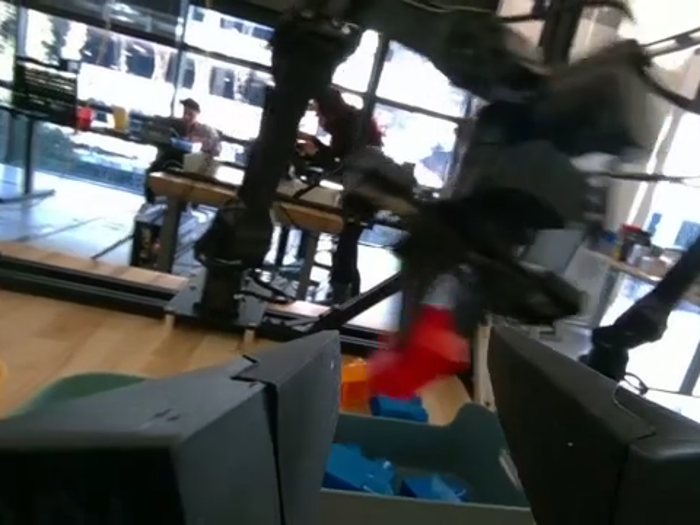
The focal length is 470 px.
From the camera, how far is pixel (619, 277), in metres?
roughly 3.78m

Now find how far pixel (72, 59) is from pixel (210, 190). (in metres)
roughly 2.82m

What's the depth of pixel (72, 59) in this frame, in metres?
roughly 3.76m

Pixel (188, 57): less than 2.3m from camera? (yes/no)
no

